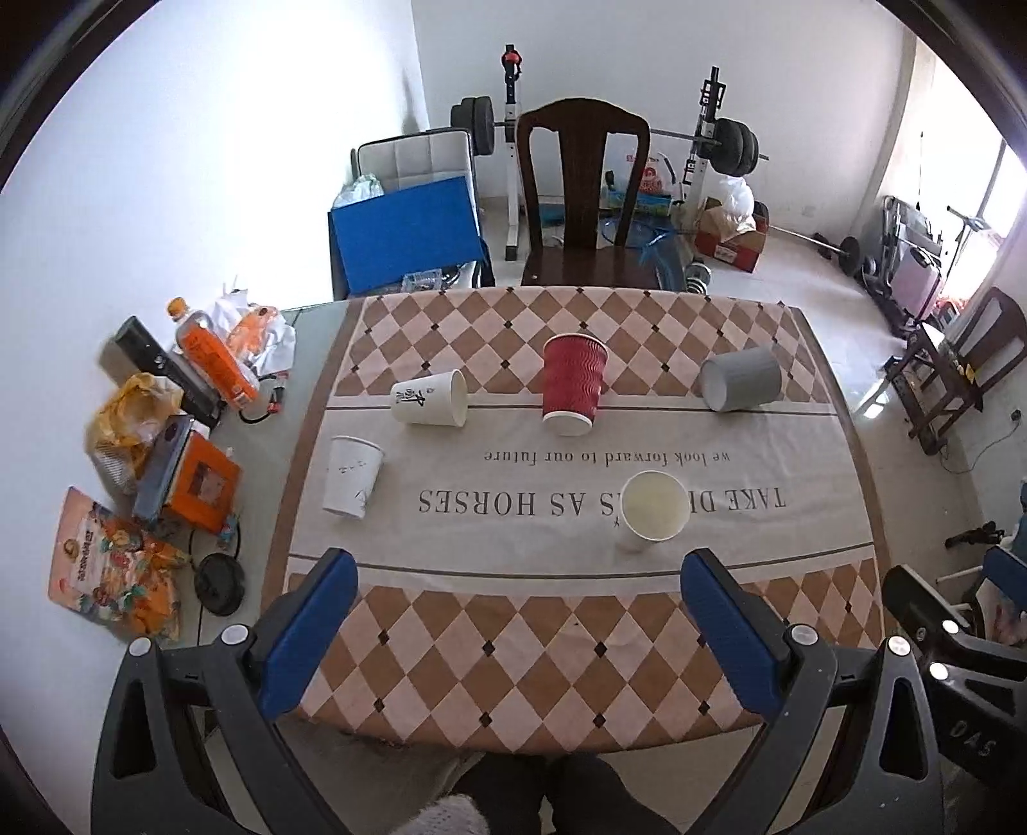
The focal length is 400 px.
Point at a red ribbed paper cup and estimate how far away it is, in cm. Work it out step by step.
Location: (572, 358)
Edge pixels: (574, 435), (575, 333)
Apparent size = √((575 - 574)² + (435 - 333)²) = 102 px
Physical size ≈ 12.8 cm
Depth = focal length × physical size / apparent size = 400 × 12.8 / 102 = 50.2 cm
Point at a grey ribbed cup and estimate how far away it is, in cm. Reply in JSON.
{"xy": [743, 378], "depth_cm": 46.0}
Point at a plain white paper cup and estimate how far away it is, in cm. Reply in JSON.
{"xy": [354, 459], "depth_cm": 43.9}
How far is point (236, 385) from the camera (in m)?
0.52
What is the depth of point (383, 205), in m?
1.01
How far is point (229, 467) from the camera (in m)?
0.48
